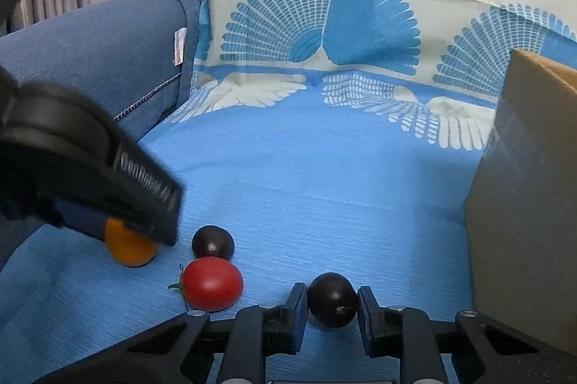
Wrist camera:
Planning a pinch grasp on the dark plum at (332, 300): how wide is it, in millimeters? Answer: About 25 millimeters.
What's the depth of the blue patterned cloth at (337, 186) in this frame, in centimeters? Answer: About 25.8 centimeters.
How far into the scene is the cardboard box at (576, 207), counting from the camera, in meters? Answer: About 0.098 meters.
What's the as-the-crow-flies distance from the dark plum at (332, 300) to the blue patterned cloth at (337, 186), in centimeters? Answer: About 13.6 centimeters.
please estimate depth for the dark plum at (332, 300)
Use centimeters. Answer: About 13.6 centimeters.
